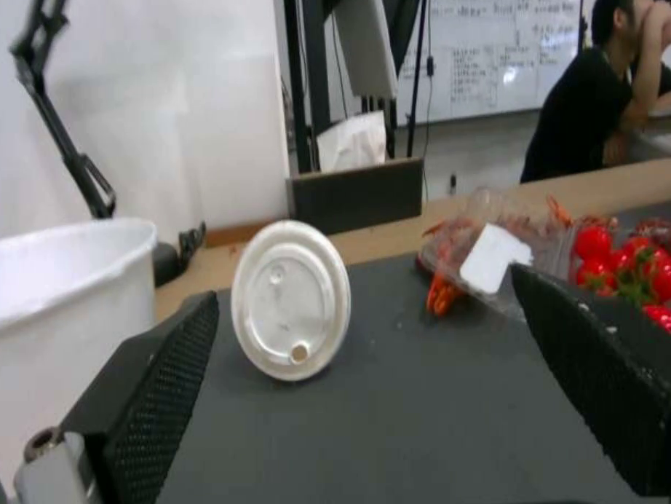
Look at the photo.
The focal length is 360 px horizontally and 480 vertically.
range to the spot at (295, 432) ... 22.0 cm.
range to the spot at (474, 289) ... 29.1 cm.
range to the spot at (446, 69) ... 246.1 cm.
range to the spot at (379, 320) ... 33.2 cm.
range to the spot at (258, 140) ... 59.4 cm.
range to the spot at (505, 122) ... 282.9 cm.
